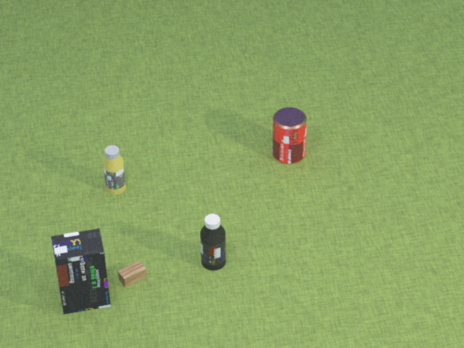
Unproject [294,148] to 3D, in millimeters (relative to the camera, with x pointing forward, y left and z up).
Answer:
(2703, -137, 56)

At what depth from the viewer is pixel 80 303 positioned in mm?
2416

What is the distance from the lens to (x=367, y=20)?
312.7cm

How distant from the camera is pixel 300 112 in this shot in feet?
8.85

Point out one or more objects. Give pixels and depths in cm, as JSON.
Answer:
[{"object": "bottle", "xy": [114, 170], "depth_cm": 262.6}, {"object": "box", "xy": [81, 270], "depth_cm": 235.5}]

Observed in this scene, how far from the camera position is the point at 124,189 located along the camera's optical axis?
2681 mm

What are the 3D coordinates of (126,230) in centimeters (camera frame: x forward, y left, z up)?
(259.5, 22.2, -11.8)

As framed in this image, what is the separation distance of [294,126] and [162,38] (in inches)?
22.51

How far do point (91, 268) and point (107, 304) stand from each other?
111 mm

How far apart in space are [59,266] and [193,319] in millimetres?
286

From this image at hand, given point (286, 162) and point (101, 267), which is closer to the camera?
point (101, 267)

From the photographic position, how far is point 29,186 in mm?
2695

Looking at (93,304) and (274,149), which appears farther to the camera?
(274,149)

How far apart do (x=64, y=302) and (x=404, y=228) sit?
2.379ft

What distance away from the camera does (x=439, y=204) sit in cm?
264.1

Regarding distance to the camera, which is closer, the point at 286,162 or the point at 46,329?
the point at 46,329

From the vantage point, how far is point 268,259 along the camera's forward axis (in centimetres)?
252.9

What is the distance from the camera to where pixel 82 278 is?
236.9 cm
